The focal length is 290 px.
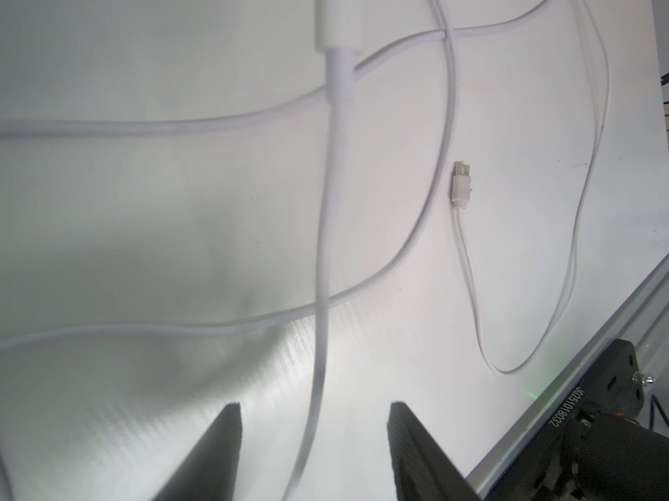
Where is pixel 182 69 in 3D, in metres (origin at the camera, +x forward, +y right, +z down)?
(0.111, -0.061, -0.068)

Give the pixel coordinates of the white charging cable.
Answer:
(323, 219)

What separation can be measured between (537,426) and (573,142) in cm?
21.1

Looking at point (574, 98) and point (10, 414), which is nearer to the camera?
point (10, 414)

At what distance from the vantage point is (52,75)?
0.304ft

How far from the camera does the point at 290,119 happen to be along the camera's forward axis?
0.434 ft

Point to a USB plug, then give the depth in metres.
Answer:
(461,189), 0.181 metres

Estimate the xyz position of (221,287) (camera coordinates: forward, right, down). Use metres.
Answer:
(0.121, -0.050, 0.015)

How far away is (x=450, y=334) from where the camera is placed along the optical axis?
188mm

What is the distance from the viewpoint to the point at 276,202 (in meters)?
0.13

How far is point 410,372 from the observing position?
0.17 meters

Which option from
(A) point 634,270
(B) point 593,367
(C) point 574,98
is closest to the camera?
(C) point 574,98

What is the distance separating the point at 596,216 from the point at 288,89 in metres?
0.28

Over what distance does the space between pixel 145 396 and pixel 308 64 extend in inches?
6.06

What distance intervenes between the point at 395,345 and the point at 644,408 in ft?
1.05

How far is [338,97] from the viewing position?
0.472 ft

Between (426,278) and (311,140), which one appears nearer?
(311,140)

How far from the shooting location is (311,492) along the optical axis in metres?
0.15

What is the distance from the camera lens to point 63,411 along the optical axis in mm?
97
